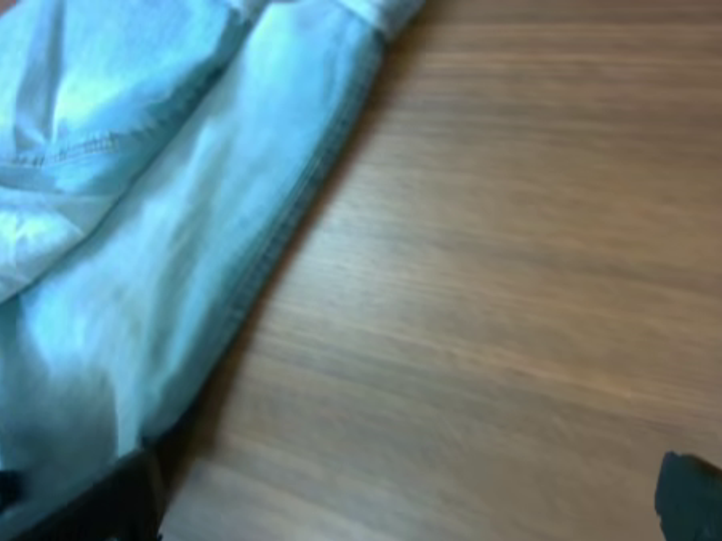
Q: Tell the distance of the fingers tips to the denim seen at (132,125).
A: 276 mm
